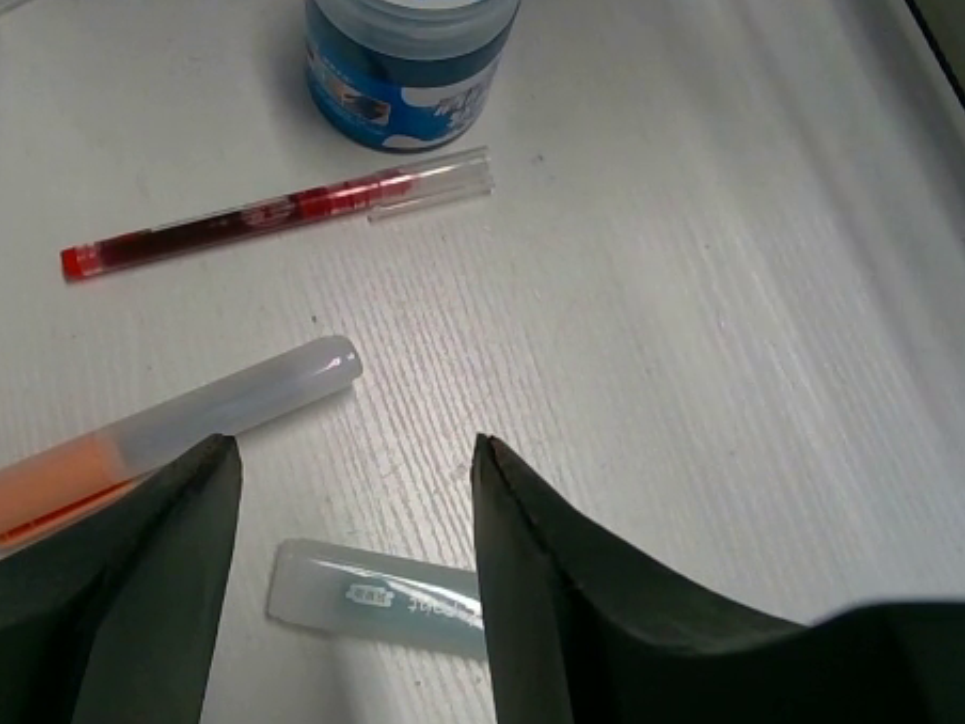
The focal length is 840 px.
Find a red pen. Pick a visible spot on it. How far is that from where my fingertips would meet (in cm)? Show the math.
Where the fingertips would meet: at (353, 458), depth ≈ 14.9 cm
Red pen: at (428, 182), depth ≈ 27.8 cm
Ahead = object depth − fingertip depth = 27.8 − 14.9 = 12.9 cm
Right of the fingertips ≈ 1.9 cm
Down from the fingertips ≈ -7.7 cm
Straight-line distance = √(ahead² + right² + down²) = √(12.9² + 1.9² + (-7.7)²) = 15.1 cm
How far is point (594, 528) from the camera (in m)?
0.102
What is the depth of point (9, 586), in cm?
8.2
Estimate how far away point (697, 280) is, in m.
0.283
